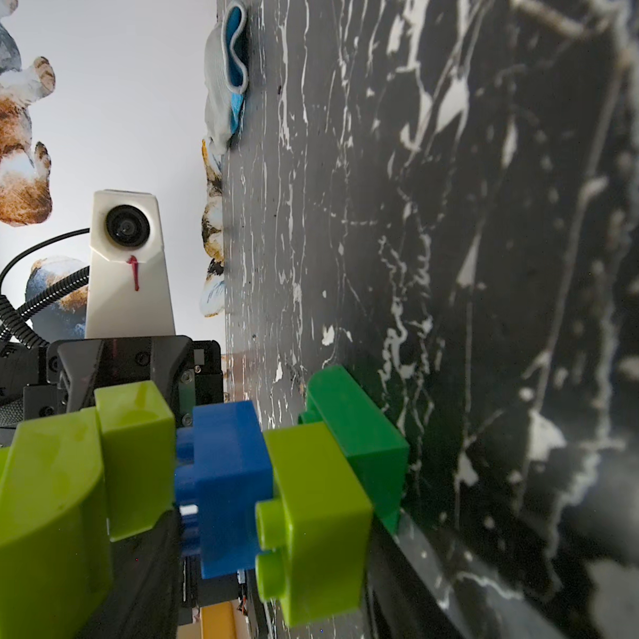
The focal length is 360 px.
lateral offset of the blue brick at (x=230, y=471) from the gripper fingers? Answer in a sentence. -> The left/right gap between the gripper fingers and the blue brick at (x=230, y=471) measures 1.1 centimeters left.
